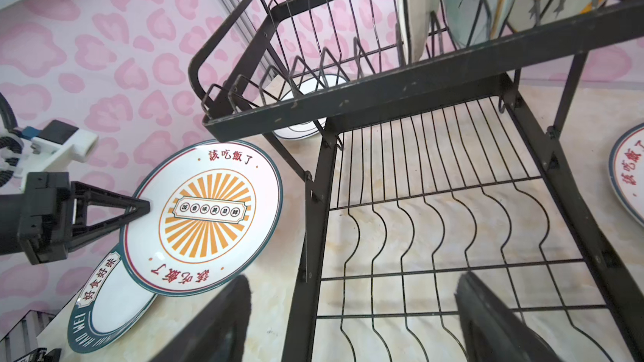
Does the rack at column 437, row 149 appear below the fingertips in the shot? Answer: No.
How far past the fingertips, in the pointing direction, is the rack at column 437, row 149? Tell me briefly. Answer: 10.7 inches forward.
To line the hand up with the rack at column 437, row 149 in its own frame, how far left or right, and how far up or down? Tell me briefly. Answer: You'd move 5.2 inches to the right and 3.5 inches down.
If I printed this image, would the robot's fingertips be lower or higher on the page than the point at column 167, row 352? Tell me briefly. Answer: In the image, the robot's fingertips appear higher than the point at column 167, row 352.
